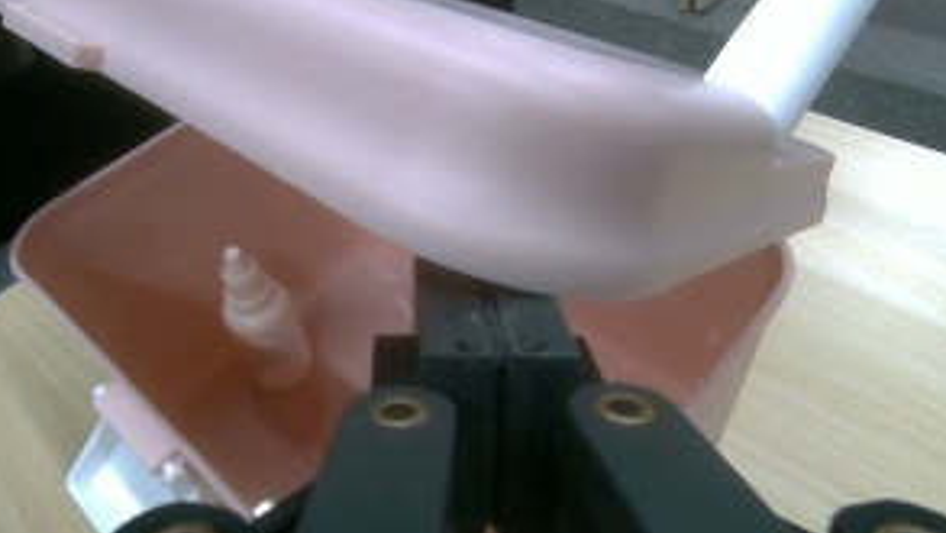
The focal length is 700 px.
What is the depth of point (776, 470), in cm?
27.9
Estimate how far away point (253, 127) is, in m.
0.106
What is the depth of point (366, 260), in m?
0.384
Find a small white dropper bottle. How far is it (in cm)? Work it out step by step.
Location: (263, 318)
Opposite edges: (229, 332), (293, 300)
Size in pixels = √((293 - 229)² + (332 - 300)²) = 72 px
Actual size ≈ 3.1 cm
Depth = focal length × actual size / size in pixels = 700 × 3.1 / 72 = 30.1 cm
